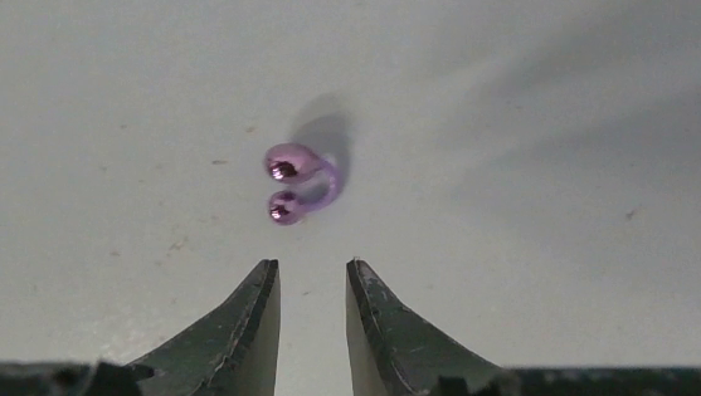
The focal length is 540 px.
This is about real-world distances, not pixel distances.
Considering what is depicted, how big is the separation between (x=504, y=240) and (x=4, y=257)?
0.210m

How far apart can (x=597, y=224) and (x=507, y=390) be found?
0.160 meters

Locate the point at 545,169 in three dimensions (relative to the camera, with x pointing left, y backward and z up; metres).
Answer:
(-0.062, -0.179, 0.009)

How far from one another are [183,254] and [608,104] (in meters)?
0.159

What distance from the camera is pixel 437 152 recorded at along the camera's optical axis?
184mm

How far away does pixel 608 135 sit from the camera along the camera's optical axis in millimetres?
173

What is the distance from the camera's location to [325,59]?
0.186 metres

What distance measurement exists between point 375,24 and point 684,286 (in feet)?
0.425

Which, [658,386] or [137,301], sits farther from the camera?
[137,301]

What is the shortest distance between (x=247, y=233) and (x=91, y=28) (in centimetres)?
9.8

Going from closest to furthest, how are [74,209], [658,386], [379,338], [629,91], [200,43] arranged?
[658,386] → [379,338] → [629,91] → [200,43] → [74,209]

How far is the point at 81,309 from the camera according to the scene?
0.740ft

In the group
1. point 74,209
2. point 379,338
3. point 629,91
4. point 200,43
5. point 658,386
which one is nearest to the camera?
point 658,386

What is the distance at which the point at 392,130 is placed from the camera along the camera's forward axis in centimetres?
18.6

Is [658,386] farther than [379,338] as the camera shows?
No

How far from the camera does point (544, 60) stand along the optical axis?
173mm

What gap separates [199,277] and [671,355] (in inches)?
6.64

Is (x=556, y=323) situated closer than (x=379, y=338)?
No

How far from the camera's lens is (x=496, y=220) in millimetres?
185

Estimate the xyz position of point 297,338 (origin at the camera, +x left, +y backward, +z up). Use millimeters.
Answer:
(21, -208, -55)

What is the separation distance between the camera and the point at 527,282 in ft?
0.613

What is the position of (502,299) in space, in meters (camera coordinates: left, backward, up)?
(-0.052, -0.189, -0.035)

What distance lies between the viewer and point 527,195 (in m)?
0.181
